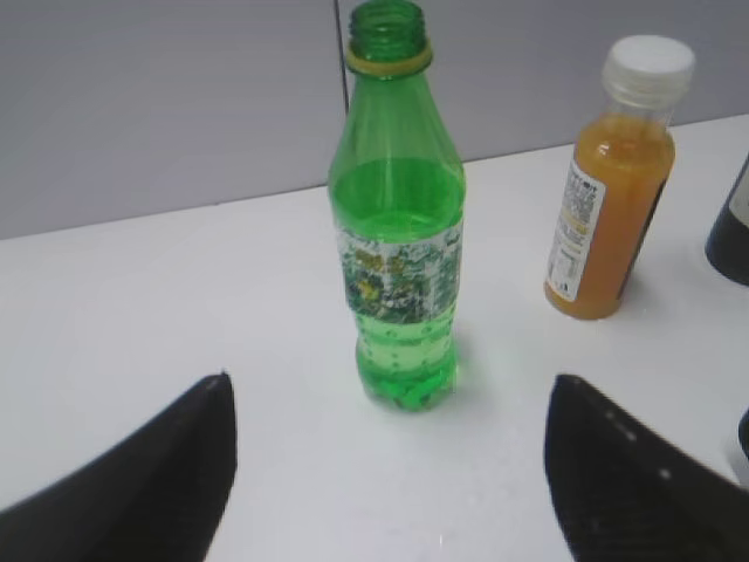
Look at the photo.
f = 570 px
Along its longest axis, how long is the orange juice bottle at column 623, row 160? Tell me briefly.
I'd say 17.2 cm.
